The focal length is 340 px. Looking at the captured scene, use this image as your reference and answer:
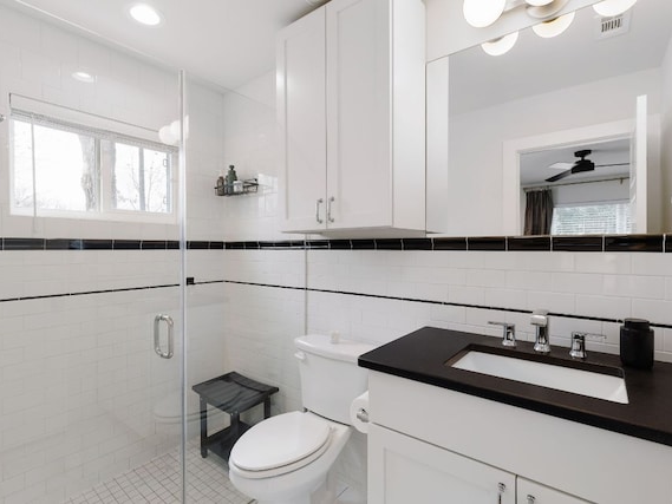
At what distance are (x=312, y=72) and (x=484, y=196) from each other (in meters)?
0.97

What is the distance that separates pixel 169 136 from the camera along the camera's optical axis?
1950mm

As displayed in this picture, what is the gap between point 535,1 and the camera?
1.26m

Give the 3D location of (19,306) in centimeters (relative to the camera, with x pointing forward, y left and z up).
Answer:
(162, 152, -26)

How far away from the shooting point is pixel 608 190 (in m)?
1.18

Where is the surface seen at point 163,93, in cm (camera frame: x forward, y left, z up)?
(200, 102, 94)

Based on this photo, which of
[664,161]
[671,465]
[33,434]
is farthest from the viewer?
[33,434]

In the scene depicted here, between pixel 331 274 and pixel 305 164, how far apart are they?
660mm

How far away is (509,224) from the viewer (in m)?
1.37

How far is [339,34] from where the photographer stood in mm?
1486

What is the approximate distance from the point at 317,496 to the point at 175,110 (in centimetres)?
226

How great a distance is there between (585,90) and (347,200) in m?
0.96

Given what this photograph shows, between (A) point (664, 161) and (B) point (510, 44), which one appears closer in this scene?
(A) point (664, 161)

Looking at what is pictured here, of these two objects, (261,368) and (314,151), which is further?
(261,368)

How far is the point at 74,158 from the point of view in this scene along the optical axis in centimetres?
177

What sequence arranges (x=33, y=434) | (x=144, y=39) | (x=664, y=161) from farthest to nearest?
(x=144, y=39) > (x=33, y=434) > (x=664, y=161)

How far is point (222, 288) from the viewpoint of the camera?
81.6 inches

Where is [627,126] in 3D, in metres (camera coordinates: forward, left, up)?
(1.16, -0.99, 0.43)

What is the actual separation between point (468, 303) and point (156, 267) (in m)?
1.72

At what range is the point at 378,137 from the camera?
1.37m

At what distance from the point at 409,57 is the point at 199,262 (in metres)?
1.50

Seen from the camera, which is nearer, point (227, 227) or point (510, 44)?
point (510, 44)

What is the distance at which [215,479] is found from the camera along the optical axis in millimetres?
1907
